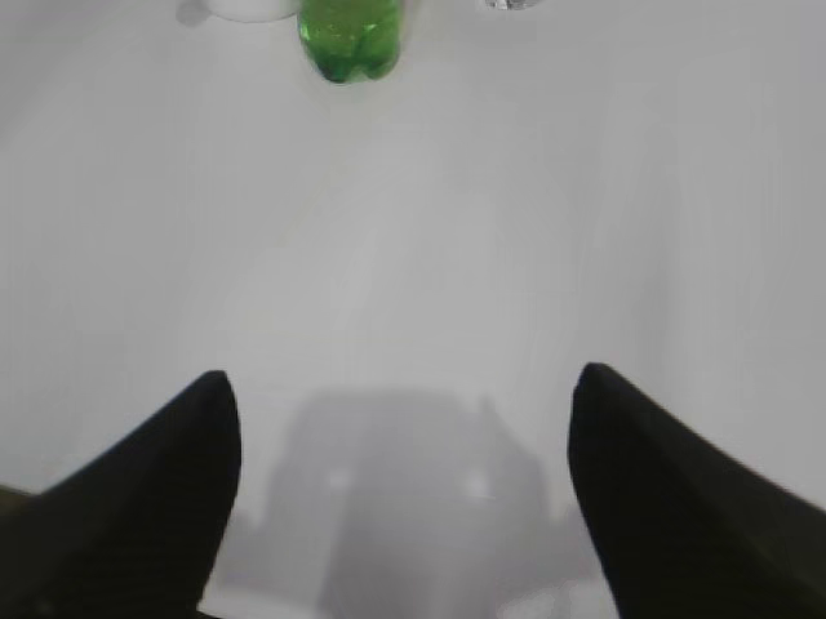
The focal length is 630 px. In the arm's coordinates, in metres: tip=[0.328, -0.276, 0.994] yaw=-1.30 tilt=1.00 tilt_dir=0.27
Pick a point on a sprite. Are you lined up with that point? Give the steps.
Sprite: pixel (345, 31)
Spot straight below the gripper: (404, 558)
Gap right in the image ≈ -0.028 m
Gap up in the image ≈ 0.254 m
Image right, in the arm's axes = (cos(yaw), sin(yaw)) = (cos(-1.30), sin(-1.30)) = (0.267, -0.964)
Image up, in the arm's axes = (-sin(yaw), cos(yaw)) = (0.964, 0.267)
Move = gap right * image right + gap up * image up = -0.028 * (0.267, -0.964) + 0.254 * (0.964, 0.267) = (0.237, 0.095) m
Goal = tip + move = (0.328, -0.276) + (0.237, 0.095) = (0.565, -0.181) m
Distance to move = sqrt(0.237^2 + 0.095^2) = 0.255 m
Lined up (within 0.02 m)? 0.255 >= 0.02, so no
